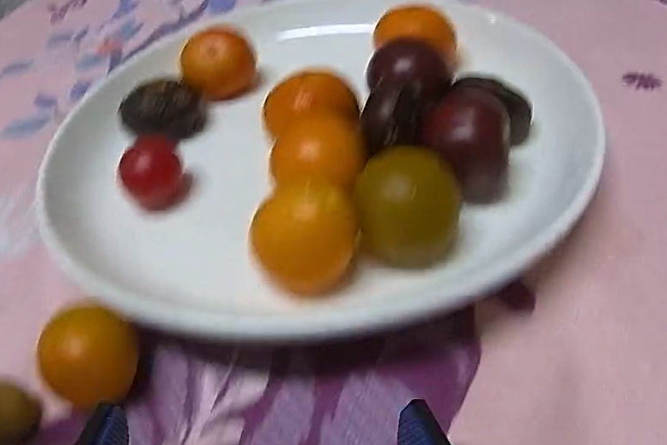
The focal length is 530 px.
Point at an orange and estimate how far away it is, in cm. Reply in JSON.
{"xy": [306, 228], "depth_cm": 16.1}
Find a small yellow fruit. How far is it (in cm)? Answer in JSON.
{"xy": [3, 413], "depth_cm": 16.7}
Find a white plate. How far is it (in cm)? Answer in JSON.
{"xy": [178, 270], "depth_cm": 20.6}
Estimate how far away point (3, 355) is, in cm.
20.8
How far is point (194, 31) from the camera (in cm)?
30.6
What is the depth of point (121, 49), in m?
0.391
